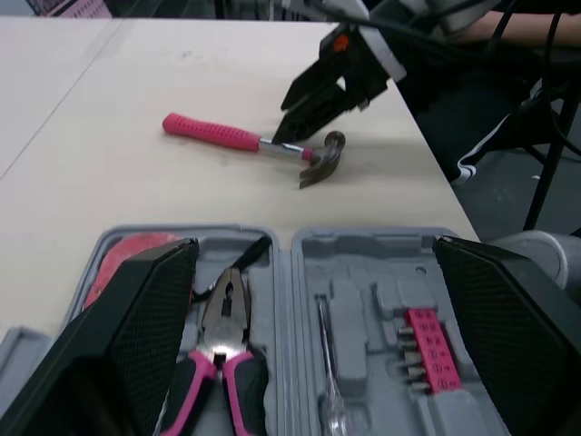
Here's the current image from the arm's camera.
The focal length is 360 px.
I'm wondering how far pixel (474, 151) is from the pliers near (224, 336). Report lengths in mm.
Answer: 901 millimeters.
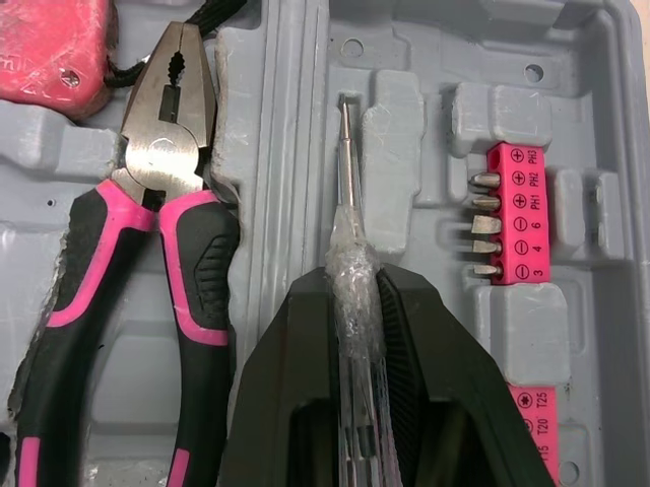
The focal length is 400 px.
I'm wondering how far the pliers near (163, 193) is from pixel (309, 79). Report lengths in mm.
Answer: 57 millimeters.
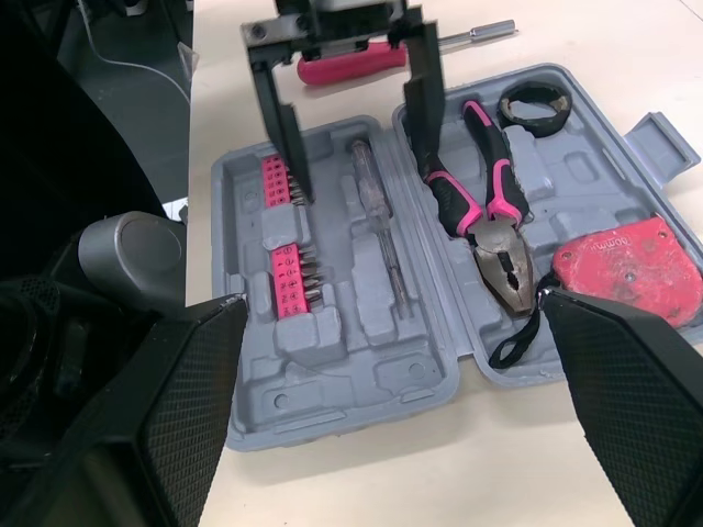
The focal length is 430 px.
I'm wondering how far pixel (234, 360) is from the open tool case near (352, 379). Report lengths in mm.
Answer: 129 millimeters.
